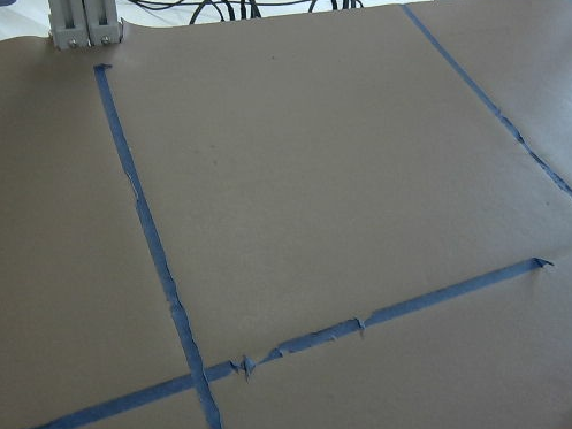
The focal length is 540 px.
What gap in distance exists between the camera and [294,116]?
542 mm

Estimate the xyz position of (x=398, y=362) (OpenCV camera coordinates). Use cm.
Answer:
(8.2, 10.8, 38.9)

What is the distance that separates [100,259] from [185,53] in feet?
0.895

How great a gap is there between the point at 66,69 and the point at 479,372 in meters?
0.471

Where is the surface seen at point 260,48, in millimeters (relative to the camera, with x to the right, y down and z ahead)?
(-29, -188, 606)

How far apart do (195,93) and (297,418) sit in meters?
0.334

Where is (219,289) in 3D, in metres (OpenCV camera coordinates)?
(-0.051, 0.057, 0.408)

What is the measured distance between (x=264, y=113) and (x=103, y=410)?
0.315 meters

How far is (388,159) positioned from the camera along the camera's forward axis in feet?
1.712

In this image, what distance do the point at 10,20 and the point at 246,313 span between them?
1.939 ft

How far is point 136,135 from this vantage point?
1.630ft

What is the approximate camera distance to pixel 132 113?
0.514 metres

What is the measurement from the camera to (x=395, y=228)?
468 mm

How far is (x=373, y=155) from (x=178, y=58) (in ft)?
0.771

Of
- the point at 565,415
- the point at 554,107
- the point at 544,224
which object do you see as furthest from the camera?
the point at 554,107

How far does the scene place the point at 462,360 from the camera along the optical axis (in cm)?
39.6

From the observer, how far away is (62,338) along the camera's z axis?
368 millimetres

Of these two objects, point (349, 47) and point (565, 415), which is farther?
point (349, 47)

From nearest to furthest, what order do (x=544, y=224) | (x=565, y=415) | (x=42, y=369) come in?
1. (x=42, y=369)
2. (x=565, y=415)
3. (x=544, y=224)

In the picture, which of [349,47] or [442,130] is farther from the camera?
[349,47]

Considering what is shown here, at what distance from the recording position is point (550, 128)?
58.6cm

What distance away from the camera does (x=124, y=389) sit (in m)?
0.352

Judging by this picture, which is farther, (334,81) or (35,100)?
(334,81)
